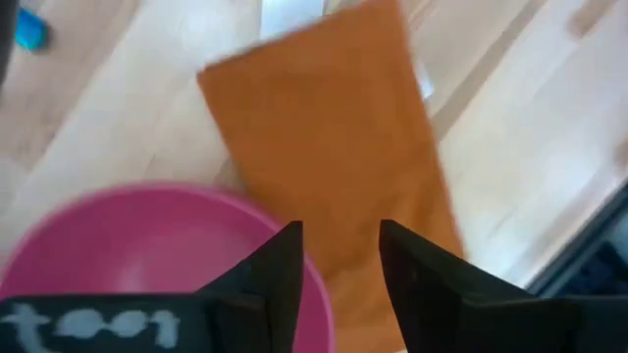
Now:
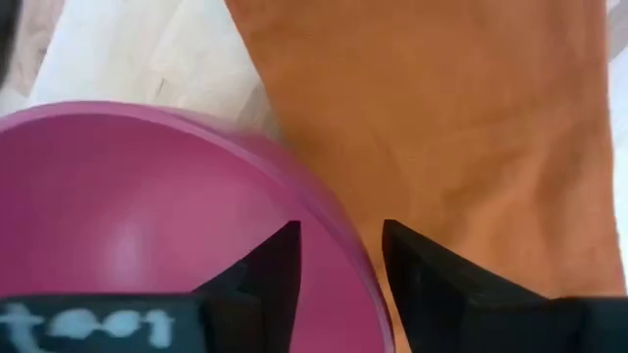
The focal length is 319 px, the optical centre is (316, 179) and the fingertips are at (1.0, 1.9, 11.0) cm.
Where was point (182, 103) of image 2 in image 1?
[168, 173]
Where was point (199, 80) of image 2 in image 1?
[182, 157]
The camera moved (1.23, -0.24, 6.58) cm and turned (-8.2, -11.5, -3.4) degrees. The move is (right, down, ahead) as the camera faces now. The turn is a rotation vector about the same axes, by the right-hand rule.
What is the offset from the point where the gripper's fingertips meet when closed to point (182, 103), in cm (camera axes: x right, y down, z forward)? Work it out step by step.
In image 1: (168, 173)
Lens distortion: small
Corrected for the turn = (168, 173) rotated by (8.2, 11.5, 3.4) degrees = (240, 122)
Disparity in x = 240 - 182 = 58 px
Pixels from centre = 240 - 316 = -76 px
Depth = (focal length * move right - pixels from centre * move ahead) / disparity = (319 * 1.23 - (-76) * 6.58) / 58 = (392.37 - (-500.08)) / 58 = 892.45 / 58 = 15.4 cm
Right of the camera = (x - centre x) * depth / focal length = (182 - 316) * 15.4 / 319 = -6.5 cm
Down from the camera = (y - centre y) * depth / focal length = (103 - 179) * 15.4 / 319 = -3.7 cm
Offset = (right, down, depth) - fingertips = (-6.5, -3.7, 15.4) - (1.0, 1.9, 11.0) = (-7.5, -5.6, 4.4) cm
Between the fingers? no
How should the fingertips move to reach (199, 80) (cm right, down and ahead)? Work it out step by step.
In image 1: (182, 157)
Lens distortion: small
Corrected for the turn = (182, 157) rotated by (8.2, 11.5, 3.4) degrees = (253, 107)
Disparity in x = 253 - 199 = 54 px
Pixels from centre = 253 - 316 = -63 px
Depth = (focal length * move right - pixels from centre * move ahead) / disparity = (319 * 1.23 - (-63) * 6.58) / 54 = (392.37 - (-414.54)) / 54 = 806.91 / 54 = 14.9 cm
Right of the camera = (x - centre x) * depth / focal length = (199 - 316) * 14.9 / 319 = -5.5 cm
Down from the camera = (y - centre y) * depth / focal length = (80 - 179) * 14.9 / 319 = -4.6 cm
Offset = (right, down, depth) - fingertips = (-5.5, -4.6, 14.9) - (1.0, 1.9, 11.0) = (-6.5, -6.5, 3.9) cm
Between the fingers? no
